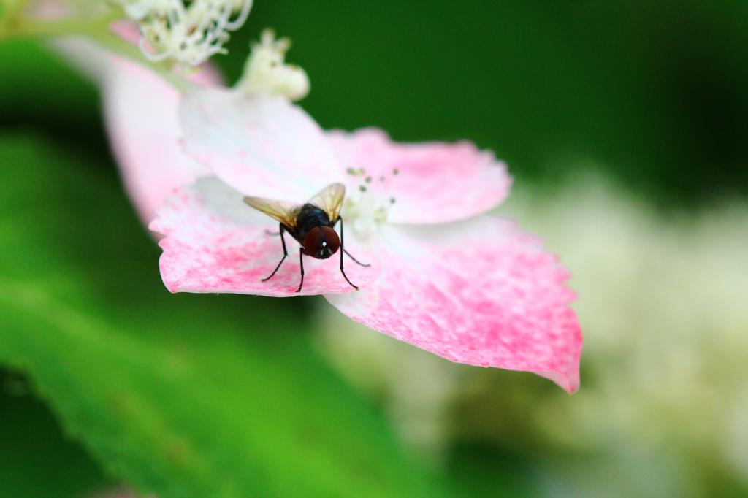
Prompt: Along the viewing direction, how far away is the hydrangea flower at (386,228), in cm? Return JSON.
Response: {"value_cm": 7.2}

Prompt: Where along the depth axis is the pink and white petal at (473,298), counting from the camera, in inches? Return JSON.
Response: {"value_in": 2.6}

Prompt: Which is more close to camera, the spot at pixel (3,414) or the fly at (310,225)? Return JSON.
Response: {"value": "fly at (310,225)"}

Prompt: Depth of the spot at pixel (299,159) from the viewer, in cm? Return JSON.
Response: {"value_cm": 7.3}

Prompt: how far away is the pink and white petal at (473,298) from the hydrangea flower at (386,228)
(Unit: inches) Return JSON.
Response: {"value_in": 0.3}

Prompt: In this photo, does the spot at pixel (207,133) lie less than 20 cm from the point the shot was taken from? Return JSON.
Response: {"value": true}

